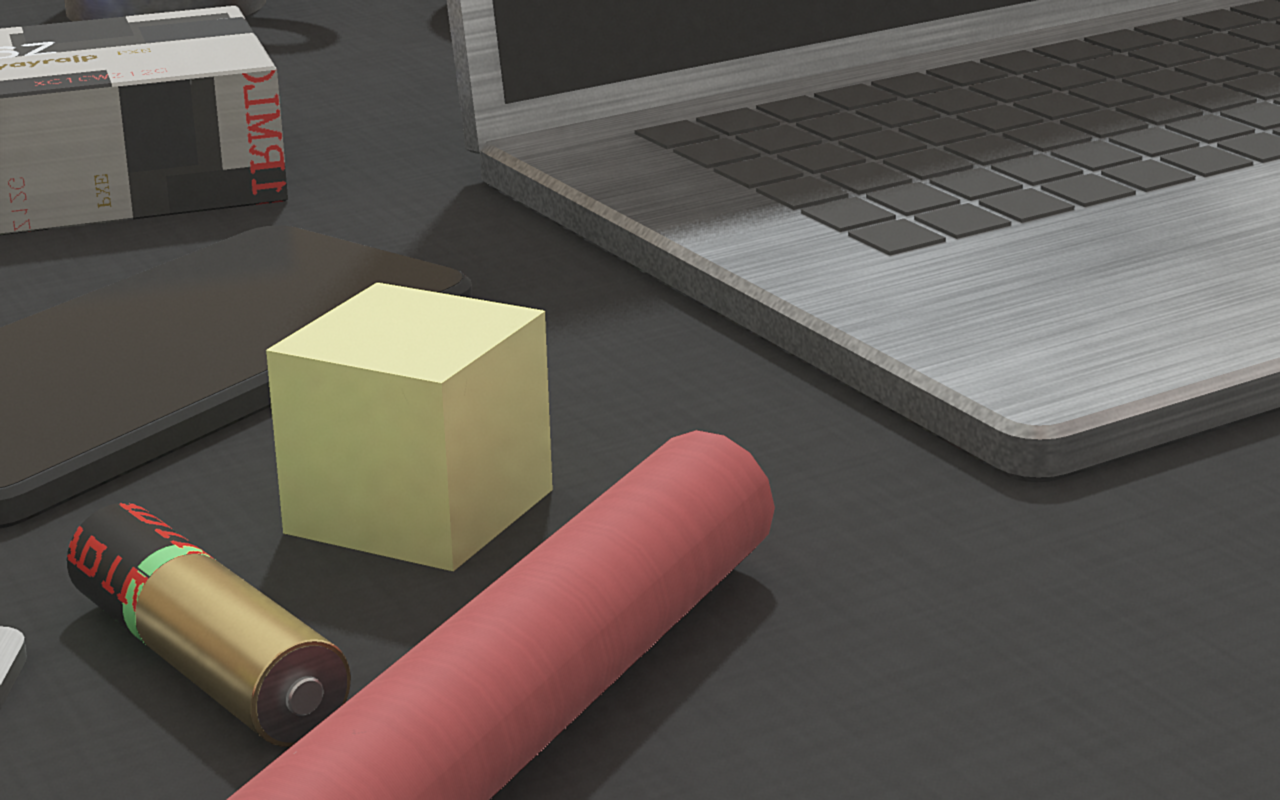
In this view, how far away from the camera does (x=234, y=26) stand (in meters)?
0.659

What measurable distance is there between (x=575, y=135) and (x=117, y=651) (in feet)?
0.847

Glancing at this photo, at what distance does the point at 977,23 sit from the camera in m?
0.715

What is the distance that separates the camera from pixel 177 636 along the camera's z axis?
40.1cm

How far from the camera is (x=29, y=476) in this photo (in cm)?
46.8

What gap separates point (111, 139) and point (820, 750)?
30.4 cm

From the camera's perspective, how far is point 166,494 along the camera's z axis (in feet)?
1.570

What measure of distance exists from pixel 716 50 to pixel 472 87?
0.074 metres

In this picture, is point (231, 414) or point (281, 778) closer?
point (281, 778)

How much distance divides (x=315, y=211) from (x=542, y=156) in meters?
0.060

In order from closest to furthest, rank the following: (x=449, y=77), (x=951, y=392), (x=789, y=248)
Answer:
(x=951, y=392), (x=789, y=248), (x=449, y=77)

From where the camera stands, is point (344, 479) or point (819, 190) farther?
point (819, 190)

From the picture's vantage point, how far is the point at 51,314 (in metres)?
0.545

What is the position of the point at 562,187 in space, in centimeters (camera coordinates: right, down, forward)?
(-1.9, -5.2, 60.7)

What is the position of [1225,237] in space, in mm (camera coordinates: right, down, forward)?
(133, -37, 561)

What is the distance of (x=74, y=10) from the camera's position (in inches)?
31.69

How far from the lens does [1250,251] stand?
0.552 metres
